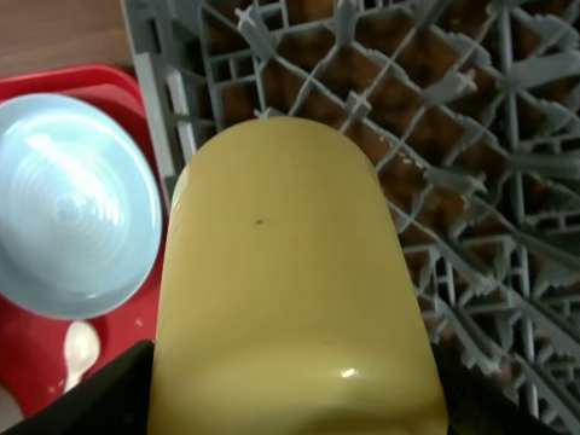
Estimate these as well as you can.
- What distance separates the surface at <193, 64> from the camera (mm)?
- Its depth is about 277 mm.
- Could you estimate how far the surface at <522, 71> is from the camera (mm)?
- Maybe 253 mm.
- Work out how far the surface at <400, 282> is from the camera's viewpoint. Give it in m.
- Depth: 0.084 m.
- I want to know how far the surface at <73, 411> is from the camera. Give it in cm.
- I'd estimate 6.0 cm.
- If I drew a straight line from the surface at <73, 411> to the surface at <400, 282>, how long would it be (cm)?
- About 6.4 cm.
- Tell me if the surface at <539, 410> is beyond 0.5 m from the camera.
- No.
